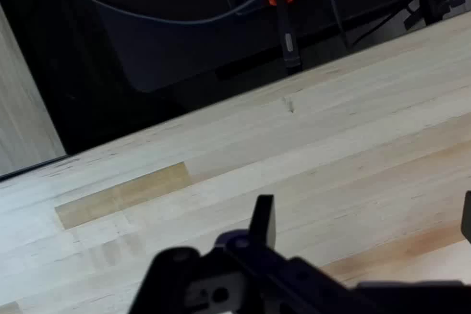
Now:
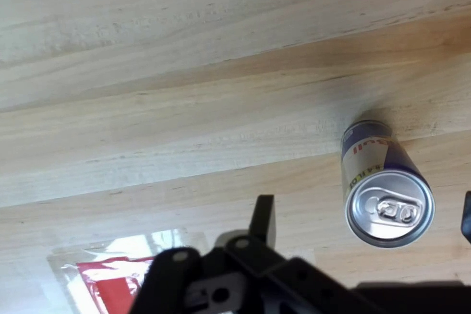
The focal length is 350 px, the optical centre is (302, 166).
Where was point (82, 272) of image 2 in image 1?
out of view
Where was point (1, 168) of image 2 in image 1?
out of view
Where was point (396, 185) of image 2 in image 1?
out of view
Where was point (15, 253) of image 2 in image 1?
out of view
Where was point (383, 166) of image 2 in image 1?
out of view
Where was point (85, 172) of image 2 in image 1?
out of view
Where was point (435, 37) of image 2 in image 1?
[401, 249]
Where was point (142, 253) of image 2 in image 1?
out of view
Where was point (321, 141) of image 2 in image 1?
out of view
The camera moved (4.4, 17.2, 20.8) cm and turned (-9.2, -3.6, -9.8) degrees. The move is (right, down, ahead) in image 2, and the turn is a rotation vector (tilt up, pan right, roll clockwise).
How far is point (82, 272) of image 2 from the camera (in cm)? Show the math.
Same point in image 1: out of view, so can't triangulate
Depth by eye ≈ 40.7 cm
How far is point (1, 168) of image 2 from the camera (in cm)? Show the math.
Same point in image 1: out of view, so can't triangulate
Depth by eye ≈ 36.9 cm
